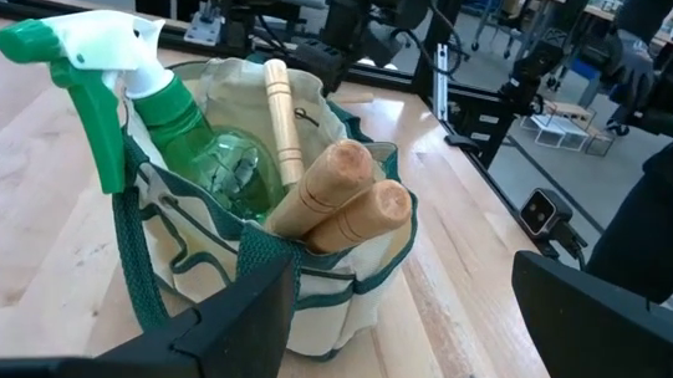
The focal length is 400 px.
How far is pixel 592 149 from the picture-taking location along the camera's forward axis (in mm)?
3448

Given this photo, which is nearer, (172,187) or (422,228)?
(172,187)

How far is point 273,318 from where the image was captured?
88mm

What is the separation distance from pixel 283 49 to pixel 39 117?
435 mm

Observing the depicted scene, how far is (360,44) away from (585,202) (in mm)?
2657

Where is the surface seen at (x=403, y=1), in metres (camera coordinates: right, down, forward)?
(0.080, -0.221, 0.475)

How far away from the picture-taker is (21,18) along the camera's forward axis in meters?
0.642

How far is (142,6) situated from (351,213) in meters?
1.069

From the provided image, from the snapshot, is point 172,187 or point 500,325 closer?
point 172,187

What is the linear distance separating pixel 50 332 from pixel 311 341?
16.0 centimetres

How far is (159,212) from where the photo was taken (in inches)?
7.96

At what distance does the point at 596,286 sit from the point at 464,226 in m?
0.385

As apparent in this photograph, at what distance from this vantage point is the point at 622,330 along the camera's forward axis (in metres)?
0.063

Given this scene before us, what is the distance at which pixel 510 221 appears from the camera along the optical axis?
479 millimetres

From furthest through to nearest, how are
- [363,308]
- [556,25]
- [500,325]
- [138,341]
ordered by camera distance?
[556,25] > [500,325] > [363,308] > [138,341]

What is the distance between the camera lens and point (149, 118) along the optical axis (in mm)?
222

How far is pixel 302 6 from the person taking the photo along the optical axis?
3.379ft

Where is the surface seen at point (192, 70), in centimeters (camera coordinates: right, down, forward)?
(-9.5, -7.9, 27.5)

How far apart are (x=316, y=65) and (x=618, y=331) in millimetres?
498

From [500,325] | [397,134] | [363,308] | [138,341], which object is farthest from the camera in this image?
[397,134]

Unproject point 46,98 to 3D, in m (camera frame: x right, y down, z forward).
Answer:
(-0.327, -0.102, 0.478)

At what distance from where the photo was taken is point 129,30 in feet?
0.663

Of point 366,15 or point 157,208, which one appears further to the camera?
point 366,15
